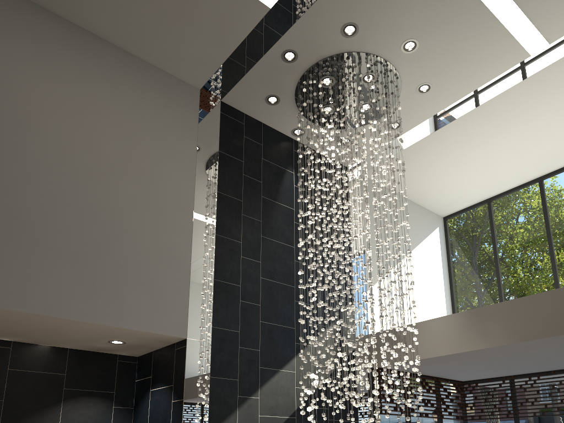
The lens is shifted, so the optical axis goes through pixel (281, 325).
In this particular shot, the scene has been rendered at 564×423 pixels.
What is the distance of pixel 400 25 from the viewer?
495 centimetres

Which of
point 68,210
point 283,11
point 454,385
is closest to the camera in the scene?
point 68,210

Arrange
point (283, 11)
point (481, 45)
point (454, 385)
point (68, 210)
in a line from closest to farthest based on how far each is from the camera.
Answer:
point (68, 210) → point (283, 11) → point (481, 45) → point (454, 385)

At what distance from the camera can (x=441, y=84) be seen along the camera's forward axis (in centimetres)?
575

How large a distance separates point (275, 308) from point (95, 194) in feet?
7.87

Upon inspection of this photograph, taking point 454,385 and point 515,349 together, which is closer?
point 515,349

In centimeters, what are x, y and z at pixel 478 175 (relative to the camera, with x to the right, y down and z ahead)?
(317, -242, 764)

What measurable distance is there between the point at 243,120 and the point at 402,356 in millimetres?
3754

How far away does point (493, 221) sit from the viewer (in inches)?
323

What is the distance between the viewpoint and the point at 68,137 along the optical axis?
15.2 ft

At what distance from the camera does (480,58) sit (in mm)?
5363

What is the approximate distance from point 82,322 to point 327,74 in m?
3.96

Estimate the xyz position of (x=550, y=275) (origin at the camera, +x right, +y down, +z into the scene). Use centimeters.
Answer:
(414, -77, 733)

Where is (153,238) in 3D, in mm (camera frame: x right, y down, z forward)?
(-1357, -916, 5009)

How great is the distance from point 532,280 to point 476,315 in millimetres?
2573

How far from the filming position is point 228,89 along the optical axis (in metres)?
5.83

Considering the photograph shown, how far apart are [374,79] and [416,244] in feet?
10.6

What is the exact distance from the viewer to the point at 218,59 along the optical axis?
5387 millimetres

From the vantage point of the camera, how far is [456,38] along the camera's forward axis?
5113 millimetres

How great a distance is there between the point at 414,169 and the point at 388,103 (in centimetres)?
212

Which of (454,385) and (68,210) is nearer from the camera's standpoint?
(68,210)

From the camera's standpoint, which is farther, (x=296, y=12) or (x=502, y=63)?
(x=502, y=63)

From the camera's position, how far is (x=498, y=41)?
514 cm
